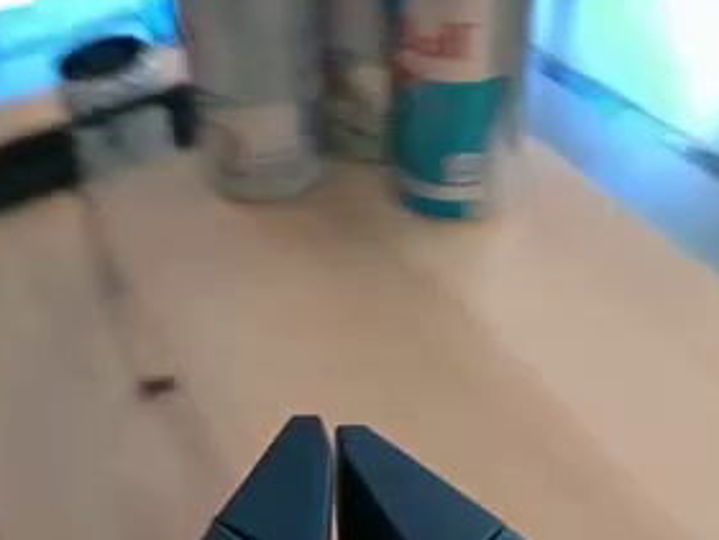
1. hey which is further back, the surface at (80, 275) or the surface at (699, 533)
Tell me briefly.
Farther: the surface at (80, 275)
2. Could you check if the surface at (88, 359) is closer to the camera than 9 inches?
no
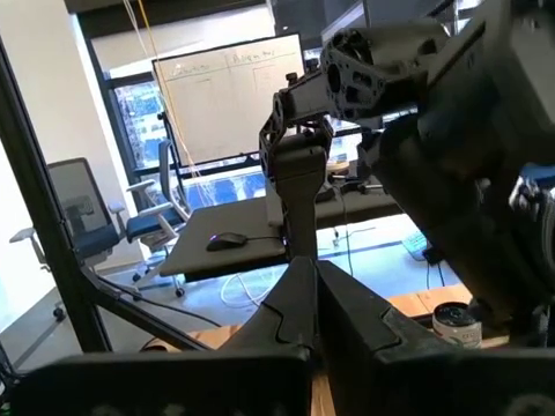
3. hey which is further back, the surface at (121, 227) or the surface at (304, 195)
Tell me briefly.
Farther: the surface at (121, 227)
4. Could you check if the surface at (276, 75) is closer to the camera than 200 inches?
yes
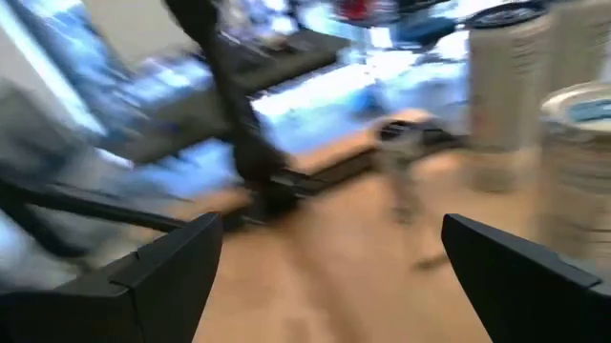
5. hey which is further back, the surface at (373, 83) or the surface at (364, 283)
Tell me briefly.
Farther: the surface at (373, 83)
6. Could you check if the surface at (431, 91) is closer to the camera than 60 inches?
no
